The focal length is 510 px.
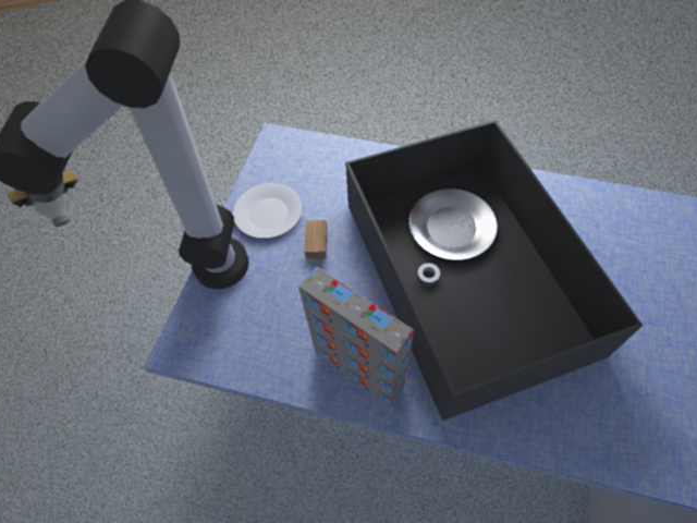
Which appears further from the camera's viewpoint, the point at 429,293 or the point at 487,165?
the point at 487,165

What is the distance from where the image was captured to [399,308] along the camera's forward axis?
113.0cm

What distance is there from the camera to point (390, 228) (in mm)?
1312

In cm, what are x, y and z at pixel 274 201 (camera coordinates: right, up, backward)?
(-19.6, 16.2, -137.2)

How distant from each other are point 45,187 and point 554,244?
40.64 inches

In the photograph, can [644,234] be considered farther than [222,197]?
No

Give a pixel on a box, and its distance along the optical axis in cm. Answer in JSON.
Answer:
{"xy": [356, 336], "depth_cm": 87.7}

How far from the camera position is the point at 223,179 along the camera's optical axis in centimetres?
244.9

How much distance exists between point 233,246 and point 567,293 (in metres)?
0.81

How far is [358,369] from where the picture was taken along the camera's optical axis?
3.343ft

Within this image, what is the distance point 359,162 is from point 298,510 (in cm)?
116.5

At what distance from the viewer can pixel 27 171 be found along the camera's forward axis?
82.3cm

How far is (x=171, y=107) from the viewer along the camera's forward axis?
819mm

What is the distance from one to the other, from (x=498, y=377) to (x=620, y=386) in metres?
0.35

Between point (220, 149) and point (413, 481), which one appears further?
point (220, 149)

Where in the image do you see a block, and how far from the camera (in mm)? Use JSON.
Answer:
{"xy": [316, 240], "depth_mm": 1262}

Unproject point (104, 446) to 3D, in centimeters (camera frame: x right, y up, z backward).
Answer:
(-86.0, -65.0, -181.7)

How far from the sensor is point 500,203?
134.1 cm

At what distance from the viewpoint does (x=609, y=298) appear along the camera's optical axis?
1.03 metres

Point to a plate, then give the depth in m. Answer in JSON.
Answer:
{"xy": [267, 210], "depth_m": 1.355}
